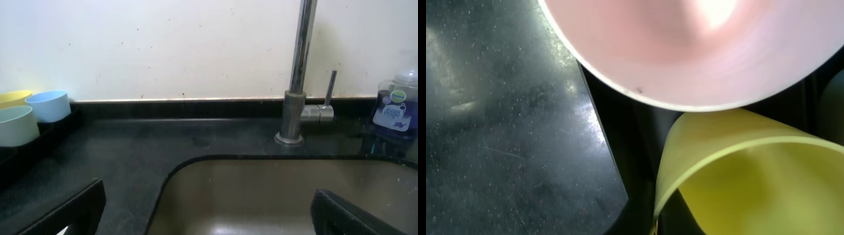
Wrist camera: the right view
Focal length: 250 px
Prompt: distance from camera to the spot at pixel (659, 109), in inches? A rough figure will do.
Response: 6 inches.

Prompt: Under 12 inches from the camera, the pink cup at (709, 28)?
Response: Yes.

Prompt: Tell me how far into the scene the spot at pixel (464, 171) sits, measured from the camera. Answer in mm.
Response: 182 millimeters.

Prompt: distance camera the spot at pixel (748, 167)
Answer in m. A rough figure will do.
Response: 0.14 meters.

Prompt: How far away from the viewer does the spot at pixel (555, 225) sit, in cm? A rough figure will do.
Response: 19 centimeters.

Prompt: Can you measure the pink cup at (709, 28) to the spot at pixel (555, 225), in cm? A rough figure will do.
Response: 17 centimeters.

